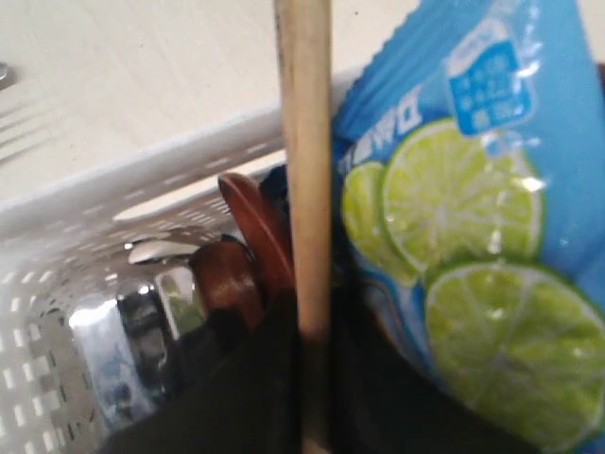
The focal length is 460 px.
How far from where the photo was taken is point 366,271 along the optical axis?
86mm

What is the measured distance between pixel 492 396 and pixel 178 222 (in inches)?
5.39

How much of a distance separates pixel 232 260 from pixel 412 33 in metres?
0.070

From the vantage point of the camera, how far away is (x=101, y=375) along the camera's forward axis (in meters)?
0.112

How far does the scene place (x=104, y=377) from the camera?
4.41 inches

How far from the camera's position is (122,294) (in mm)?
114

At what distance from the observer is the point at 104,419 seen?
114mm

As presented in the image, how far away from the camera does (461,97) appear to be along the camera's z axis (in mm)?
61

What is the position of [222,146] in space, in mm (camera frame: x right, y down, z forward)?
(-30, -24, 181)

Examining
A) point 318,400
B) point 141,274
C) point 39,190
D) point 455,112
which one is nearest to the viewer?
point 455,112

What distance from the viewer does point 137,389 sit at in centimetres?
11.2

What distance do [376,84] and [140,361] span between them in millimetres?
84

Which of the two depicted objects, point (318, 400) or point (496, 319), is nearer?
point (496, 319)

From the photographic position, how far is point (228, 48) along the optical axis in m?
0.183

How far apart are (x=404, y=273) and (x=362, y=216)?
0.012 m

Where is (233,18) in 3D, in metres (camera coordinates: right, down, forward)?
(-0.026, -0.074, 0.184)

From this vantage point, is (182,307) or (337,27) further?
(337,27)

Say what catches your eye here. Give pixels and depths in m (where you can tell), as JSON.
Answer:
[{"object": "chopsticks", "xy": [304, 170], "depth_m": 0.075}, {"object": "dark red spoon", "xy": [265, 235]}]
